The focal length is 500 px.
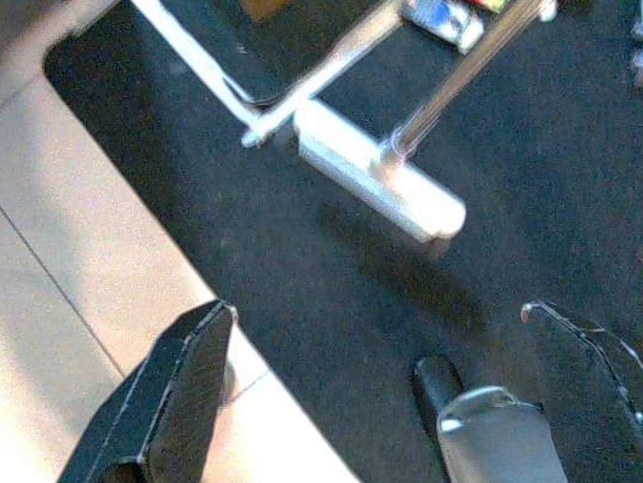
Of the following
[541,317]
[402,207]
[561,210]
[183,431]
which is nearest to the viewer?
[183,431]

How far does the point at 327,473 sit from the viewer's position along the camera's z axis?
0.648 meters

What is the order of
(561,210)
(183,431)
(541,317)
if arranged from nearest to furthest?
(183,431), (541,317), (561,210)

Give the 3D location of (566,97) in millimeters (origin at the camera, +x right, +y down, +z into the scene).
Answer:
(329, -194, 645)

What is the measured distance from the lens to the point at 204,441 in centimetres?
8.9

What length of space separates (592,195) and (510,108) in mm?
160

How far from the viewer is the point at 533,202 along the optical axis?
2.101ft

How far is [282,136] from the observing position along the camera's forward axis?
0.678 m

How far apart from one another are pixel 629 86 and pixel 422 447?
1.824 ft

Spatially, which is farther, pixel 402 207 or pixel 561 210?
pixel 561 210

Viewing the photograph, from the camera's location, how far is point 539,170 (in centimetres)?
64.2

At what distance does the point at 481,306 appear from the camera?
63.8 centimetres

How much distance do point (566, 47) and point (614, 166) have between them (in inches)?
6.83

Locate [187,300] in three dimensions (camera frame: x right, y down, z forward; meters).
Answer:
(-0.184, 0.081, 0.678)

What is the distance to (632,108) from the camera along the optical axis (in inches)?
24.99

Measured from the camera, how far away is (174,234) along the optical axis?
2.246 ft

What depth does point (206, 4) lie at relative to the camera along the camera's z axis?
27.70 inches

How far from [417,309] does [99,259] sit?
1.457ft

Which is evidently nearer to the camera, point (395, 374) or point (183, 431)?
point (183, 431)

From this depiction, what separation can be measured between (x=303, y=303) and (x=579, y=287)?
0.367 metres

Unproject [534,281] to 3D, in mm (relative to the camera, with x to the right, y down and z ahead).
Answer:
(282, 53, 634)

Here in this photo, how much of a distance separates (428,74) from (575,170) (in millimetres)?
236
